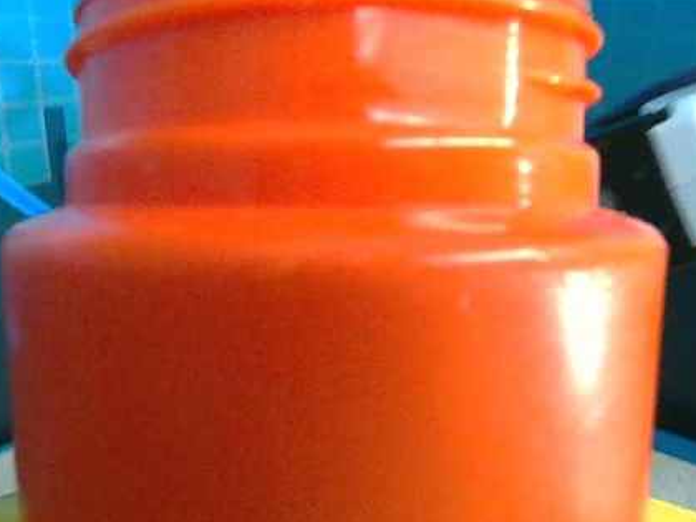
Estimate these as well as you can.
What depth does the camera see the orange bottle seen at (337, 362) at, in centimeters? ~4.2 cm
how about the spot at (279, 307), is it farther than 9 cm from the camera Nope
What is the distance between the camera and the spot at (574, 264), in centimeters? ~4.7 cm
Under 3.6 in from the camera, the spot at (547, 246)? Yep
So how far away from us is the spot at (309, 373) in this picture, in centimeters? ~4.2 cm
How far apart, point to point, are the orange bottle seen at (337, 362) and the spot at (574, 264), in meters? ~0.018 m
